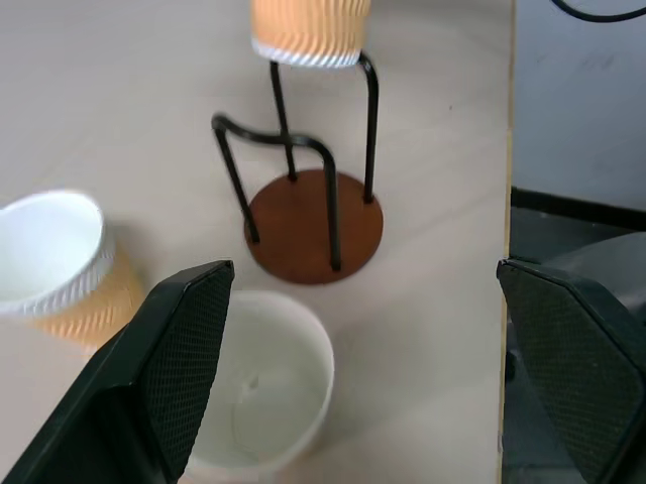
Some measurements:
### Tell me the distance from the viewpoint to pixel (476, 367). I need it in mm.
roughly 244 mm

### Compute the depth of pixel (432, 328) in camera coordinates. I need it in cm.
roughly 25.8 cm

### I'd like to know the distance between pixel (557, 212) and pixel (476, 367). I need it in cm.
roughly 98.8 cm

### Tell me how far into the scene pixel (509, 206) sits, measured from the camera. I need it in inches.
roughly 12.1 in

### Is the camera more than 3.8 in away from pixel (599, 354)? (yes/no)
no

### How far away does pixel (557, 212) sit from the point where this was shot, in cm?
roughly 105.9 cm

